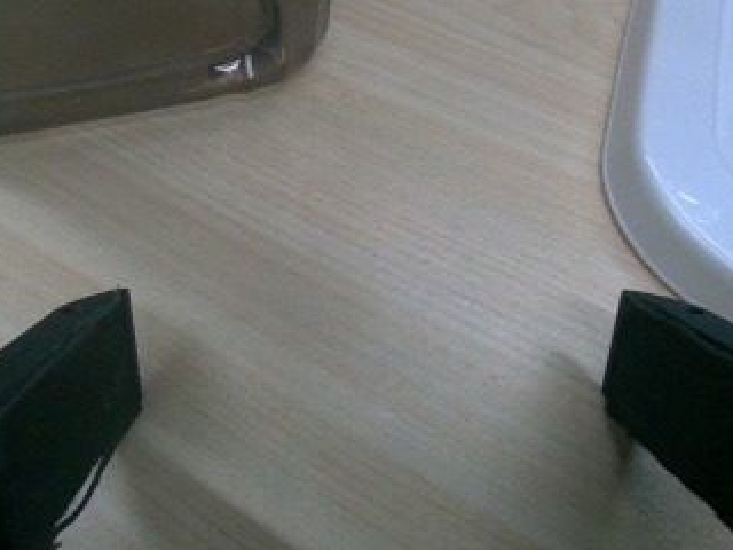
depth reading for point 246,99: 13 centimetres
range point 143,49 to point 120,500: 12 centimetres
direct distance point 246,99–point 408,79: 5 centimetres
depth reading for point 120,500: 9 centimetres
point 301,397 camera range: 10 centimetres
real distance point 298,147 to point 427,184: 3 centimetres
